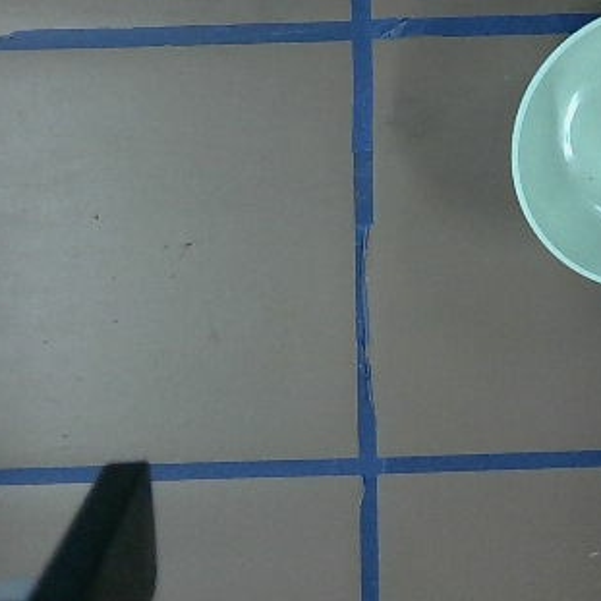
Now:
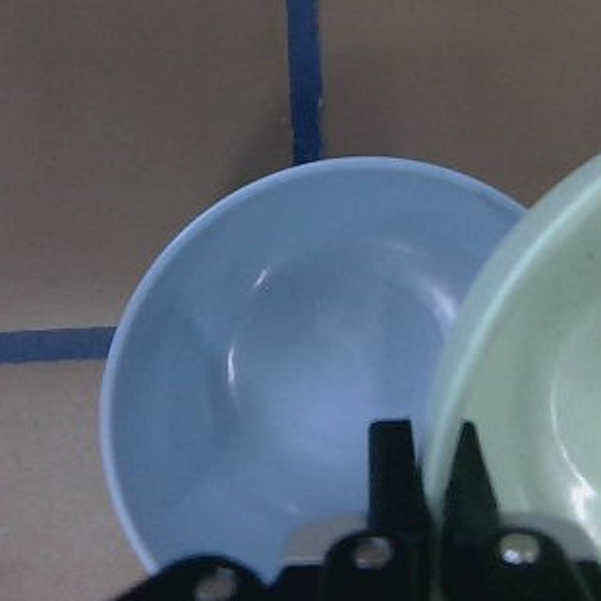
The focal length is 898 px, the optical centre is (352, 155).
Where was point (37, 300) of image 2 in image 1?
out of view
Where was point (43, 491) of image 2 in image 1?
out of view
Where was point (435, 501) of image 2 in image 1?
on the gripper
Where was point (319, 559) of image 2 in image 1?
on the gripper
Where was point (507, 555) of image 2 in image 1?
on the gripper
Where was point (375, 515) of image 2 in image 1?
on the gripper
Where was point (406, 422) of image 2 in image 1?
on the gripper
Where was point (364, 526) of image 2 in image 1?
on the gripper
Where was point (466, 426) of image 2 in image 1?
on the gripper
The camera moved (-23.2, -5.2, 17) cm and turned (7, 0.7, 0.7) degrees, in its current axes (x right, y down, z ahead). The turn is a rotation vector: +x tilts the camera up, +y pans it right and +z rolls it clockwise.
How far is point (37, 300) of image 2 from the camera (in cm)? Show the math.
Same point in image 1: out of view, so can't triangulate
Depth by eye ~ 28.4 cm
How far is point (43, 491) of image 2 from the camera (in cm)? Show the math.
Same point in image 1: out of view, so can't triangulate
Depth by eye ~ 28.8 cm
